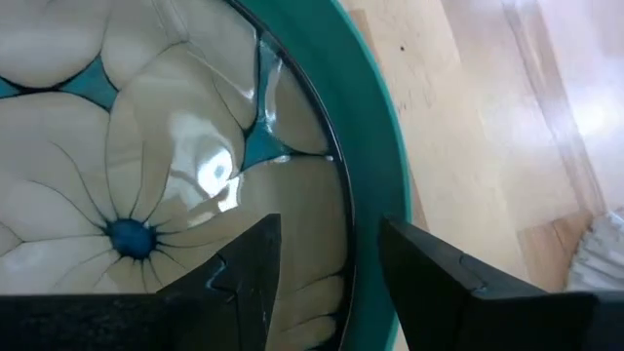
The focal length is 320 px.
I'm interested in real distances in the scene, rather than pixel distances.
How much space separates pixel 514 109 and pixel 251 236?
154 millimetres

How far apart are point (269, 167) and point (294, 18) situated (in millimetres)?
57

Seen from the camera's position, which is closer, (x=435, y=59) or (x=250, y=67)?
(x=250, y=67)

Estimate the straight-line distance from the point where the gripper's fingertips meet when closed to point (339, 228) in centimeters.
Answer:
1.3

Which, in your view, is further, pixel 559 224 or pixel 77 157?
pixel 559 224

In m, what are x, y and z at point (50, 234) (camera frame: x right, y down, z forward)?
(-0.091, 0.022, 0.109)

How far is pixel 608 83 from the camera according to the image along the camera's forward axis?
0.175 metres

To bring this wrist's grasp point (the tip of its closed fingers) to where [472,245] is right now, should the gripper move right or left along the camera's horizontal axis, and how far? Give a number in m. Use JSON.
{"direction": "right", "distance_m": 0.066}

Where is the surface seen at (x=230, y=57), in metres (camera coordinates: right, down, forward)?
(-0.031, -0.045, 0.122)

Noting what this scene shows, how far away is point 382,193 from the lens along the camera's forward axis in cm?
11.4

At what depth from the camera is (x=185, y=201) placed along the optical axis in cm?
11.8

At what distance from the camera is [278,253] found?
9.5 centimetres

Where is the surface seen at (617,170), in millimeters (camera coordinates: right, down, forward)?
(164, -1, 167)

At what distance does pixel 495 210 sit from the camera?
15.4 centimetres

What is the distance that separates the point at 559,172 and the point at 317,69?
0.138 meters

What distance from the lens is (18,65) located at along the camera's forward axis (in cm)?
11.4

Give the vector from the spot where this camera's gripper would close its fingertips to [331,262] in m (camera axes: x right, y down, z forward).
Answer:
(-0.003, 0.015, 0.010)

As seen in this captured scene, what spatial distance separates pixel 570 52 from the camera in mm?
174

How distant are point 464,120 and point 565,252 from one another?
82 millimetres

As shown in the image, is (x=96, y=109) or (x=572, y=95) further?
(x=572, y=95)

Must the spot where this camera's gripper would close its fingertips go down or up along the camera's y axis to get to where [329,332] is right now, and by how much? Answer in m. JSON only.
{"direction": "down", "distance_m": 0.039}

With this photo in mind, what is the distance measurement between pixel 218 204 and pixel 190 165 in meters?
0.018

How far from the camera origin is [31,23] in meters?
0.115

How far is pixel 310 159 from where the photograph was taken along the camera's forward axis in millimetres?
123

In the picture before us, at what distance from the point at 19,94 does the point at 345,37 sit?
12.0 cm
